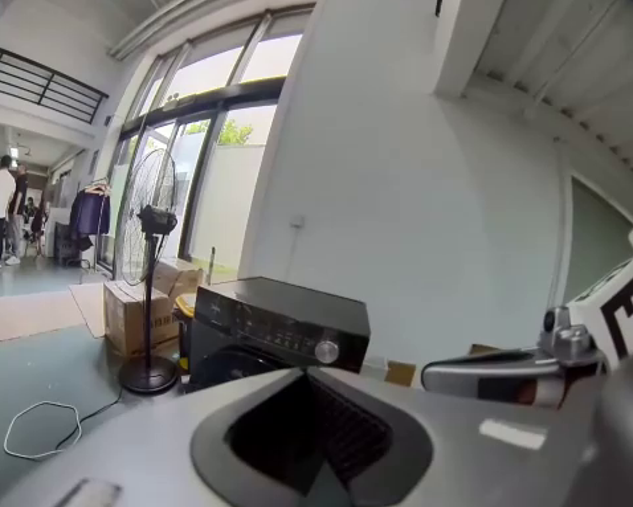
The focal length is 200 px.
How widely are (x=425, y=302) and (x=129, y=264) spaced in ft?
11.00

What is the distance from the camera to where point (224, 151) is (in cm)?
187.2

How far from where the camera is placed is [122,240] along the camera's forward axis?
218.0 cm

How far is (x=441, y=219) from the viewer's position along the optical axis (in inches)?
44.59

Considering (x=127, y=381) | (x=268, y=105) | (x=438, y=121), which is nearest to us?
(x=127, y=381)

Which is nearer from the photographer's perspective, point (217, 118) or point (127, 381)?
point (127, 381)

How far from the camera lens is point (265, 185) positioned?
1.38 metres

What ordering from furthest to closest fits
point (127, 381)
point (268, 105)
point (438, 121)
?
point (268, 105) → point (438, 121) → point (127, 381)

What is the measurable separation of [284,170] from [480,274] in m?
1.46

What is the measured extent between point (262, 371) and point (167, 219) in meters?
0.98

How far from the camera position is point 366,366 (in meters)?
0.98

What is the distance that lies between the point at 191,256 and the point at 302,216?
1.41 meters

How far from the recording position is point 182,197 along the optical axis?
2.00 metres

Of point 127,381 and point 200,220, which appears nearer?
point 127,381

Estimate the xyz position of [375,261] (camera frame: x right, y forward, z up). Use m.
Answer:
(0.359, 1.198, -0.045)

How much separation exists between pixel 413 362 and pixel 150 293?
1.70m

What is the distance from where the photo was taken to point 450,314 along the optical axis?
3.546 feet

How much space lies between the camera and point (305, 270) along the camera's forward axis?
4.227 feet

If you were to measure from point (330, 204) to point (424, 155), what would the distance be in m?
0.70

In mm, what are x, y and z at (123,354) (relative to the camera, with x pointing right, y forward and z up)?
(-1390, 954, -706)

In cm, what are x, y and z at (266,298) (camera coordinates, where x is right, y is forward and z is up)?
(-16.7, 64.8, -15.2)

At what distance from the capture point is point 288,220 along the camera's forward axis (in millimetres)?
1333
